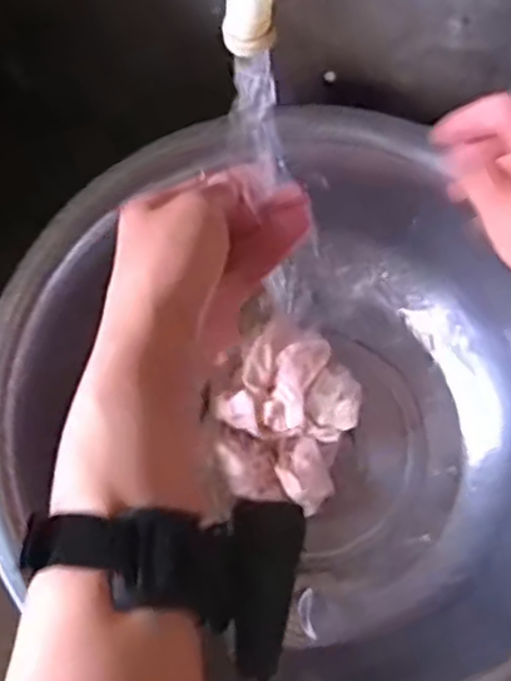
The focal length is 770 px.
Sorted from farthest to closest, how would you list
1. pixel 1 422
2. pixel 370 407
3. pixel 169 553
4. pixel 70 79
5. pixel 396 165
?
1. pixel 70 79
2. pixel 370 407
3. pixel 396 165
4. pixel 1 422
5. pixel 169 553

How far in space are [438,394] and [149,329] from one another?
0.34m

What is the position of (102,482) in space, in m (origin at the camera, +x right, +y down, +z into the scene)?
(-0.056, 0.053, 0.280)

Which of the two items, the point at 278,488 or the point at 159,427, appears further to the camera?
the point at 278,488

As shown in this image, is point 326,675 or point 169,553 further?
point 326,675

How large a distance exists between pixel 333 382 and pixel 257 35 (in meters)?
0.30

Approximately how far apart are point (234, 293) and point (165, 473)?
0.14 m

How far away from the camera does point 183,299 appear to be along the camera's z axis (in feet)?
1.05

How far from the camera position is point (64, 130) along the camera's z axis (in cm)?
68.4

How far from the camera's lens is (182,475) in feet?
0.98

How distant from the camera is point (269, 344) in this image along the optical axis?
0.56 metres

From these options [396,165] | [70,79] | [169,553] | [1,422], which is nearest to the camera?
[169,553]

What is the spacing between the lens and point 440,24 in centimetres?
47.0

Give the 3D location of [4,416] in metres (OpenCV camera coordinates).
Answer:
(-0.149, 0.047, 0.462)

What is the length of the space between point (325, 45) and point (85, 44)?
0.744 feet

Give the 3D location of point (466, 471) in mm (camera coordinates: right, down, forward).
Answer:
(157, 98, 560)

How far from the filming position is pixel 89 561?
0.866ft

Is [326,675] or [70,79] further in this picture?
[70,79]

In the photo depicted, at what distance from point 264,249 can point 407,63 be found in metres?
0.19

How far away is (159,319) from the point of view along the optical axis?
0.31 meters

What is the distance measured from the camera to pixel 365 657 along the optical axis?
52.5 cm

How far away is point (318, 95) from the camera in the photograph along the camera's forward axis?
1.848 ft

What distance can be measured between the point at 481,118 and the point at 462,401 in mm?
243
